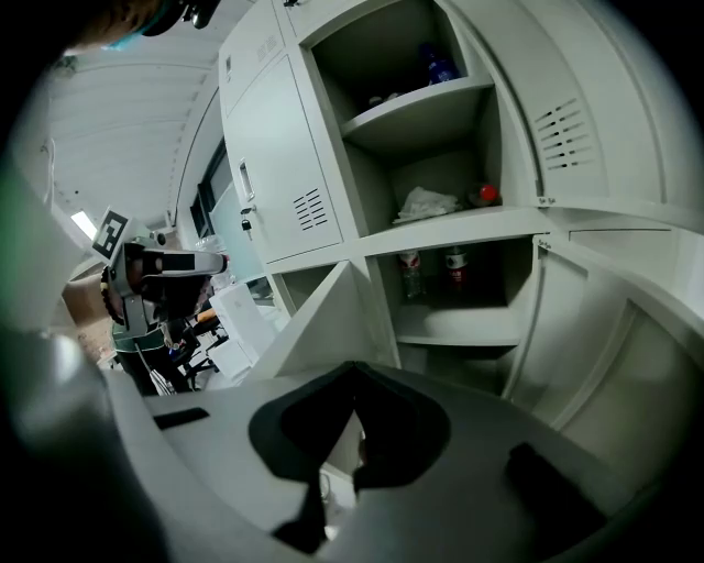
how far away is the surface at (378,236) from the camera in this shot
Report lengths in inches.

Its depth is about 9.6 inches.

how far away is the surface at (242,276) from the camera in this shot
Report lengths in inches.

Its depth is about 92.5 inches.

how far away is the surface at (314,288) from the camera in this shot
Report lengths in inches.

Its depth is about 21.8 inches.

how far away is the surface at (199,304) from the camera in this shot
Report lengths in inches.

Its depth is about 7.3 inches.

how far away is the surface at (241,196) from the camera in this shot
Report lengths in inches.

Its depth is about 14.4 inches.

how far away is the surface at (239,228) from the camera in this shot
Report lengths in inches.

Its depth is about 73.3 inches.

